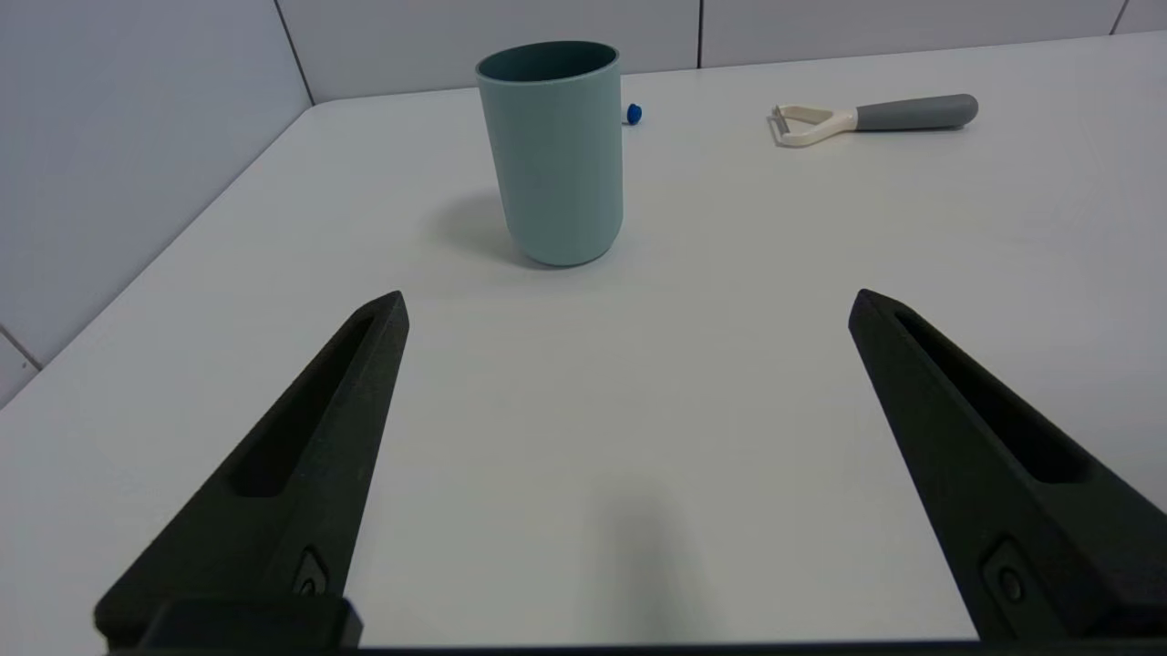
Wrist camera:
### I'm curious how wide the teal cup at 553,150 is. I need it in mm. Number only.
67

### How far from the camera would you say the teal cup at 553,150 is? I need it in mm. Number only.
285

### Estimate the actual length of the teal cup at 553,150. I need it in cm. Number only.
12.2

